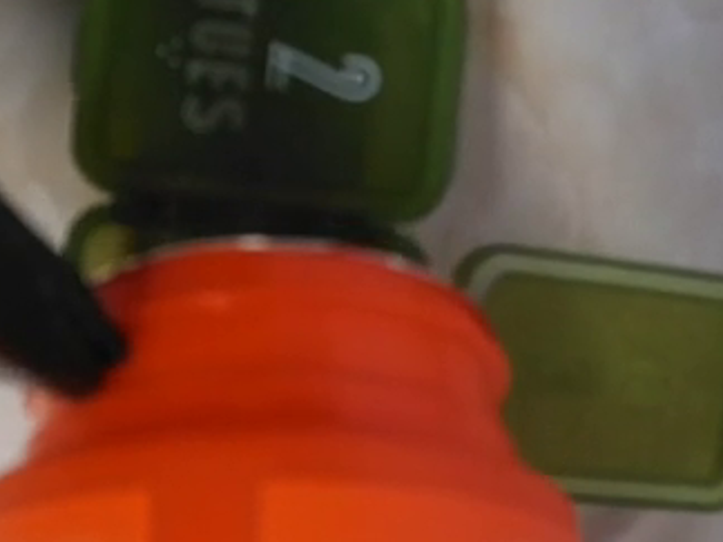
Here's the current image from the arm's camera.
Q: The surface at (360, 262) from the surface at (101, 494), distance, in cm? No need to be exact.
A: About 3 cm, straight-line.
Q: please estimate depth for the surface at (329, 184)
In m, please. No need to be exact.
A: Estimated at 0.12 m.
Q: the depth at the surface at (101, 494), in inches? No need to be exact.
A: 3 in.
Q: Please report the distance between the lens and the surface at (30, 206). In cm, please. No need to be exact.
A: Looks like 13 cm.
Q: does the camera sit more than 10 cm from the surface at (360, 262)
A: no
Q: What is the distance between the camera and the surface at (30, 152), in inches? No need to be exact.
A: About 5 in from the camera.
